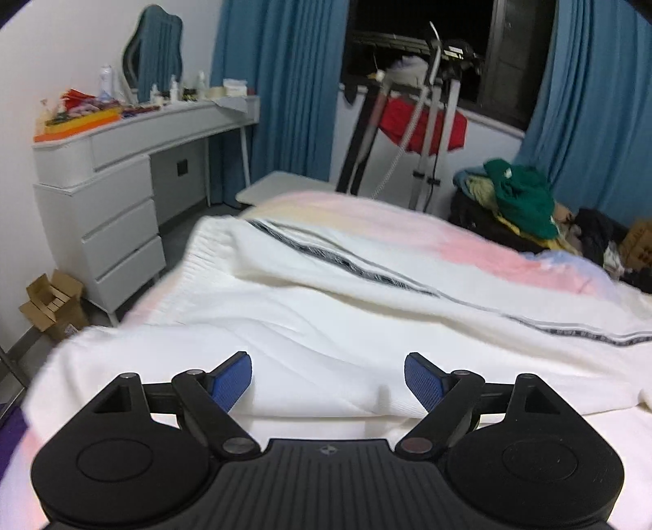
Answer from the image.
The estimated depth of pixel (x=136, y=131) from the camera is 34.2 in.
From the viewpoint of this photo, pixel (x=584, y=343) is 14.6 in away.
With pixel (x=459, y=131) set to zero depth, pixel (x=241, y=79) sits at 16.1 in.
Pixel (x=364, y=295) appears at a camera distance of 13.7 in.
The photo places pixel (x=338, y=226) at a depth of 19.4 in.
Seen from the camera, pixel (x=511, y=79) lies at a depth of 51.5 in.
From pixel (x=459, y=131) to pixel (x=584, y=343) it is 47.0 in.
